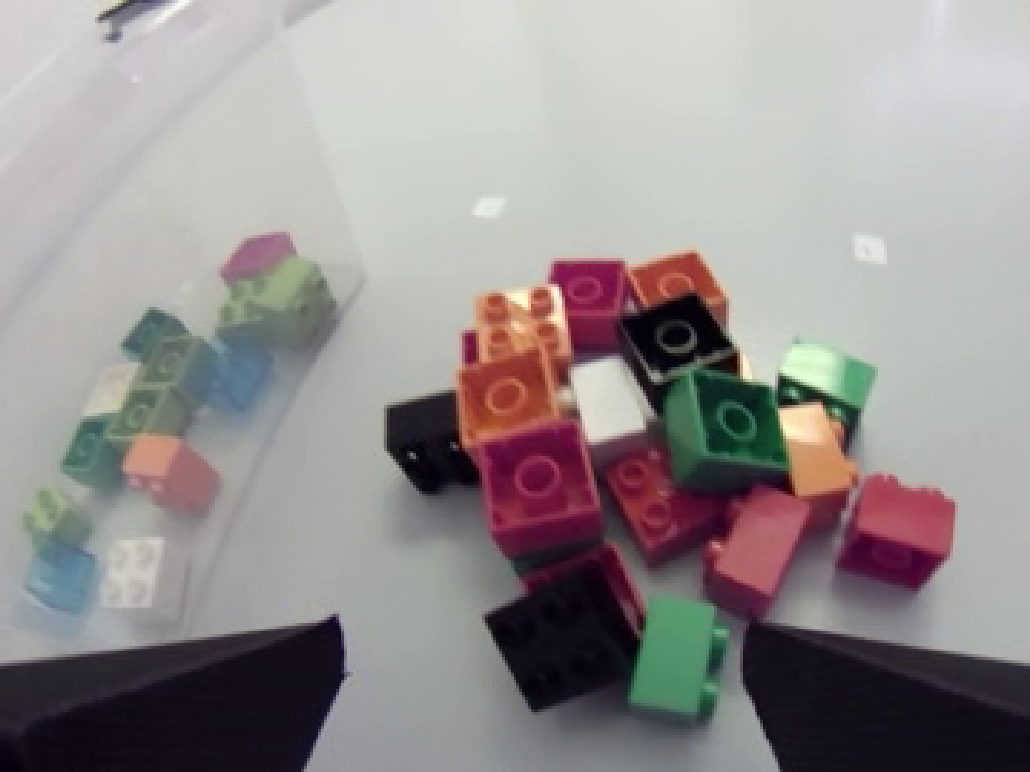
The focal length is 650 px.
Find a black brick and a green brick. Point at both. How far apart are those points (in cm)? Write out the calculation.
Black brick: pixel (563, 641), depth ≈ 16.8 cm
Green brick: pixel (678, 661), depth ≈ 16.7 cm
Gap in the image plane ≈ 3.2 cm
Depth gap = 16.8 - 16.7 = 0.1 cm
Straight-line distance = √(gap in the image plane² + depth gap²) = √(3.2² + 0.1²) = 3.2 cm
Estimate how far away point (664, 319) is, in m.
0.22
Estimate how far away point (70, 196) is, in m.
0.14
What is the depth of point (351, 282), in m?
0.31
